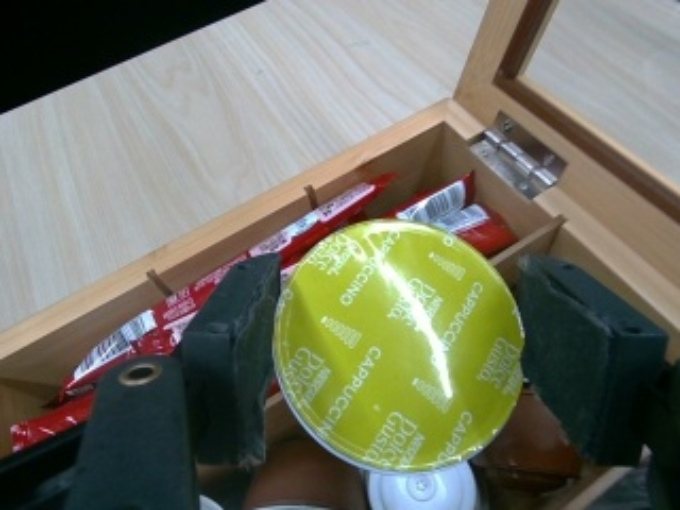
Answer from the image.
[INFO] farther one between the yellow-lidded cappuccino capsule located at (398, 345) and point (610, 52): point (610, 52)
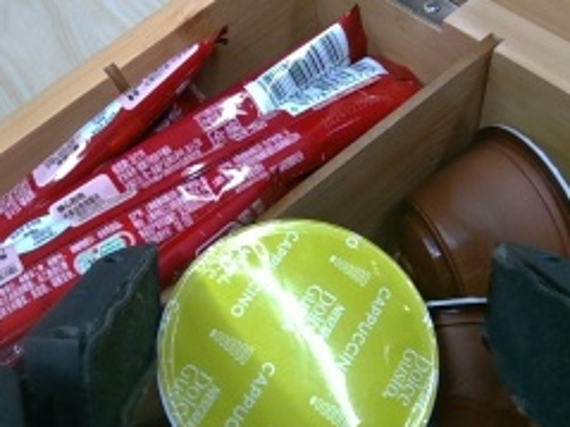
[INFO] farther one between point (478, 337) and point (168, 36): point (168, 36)
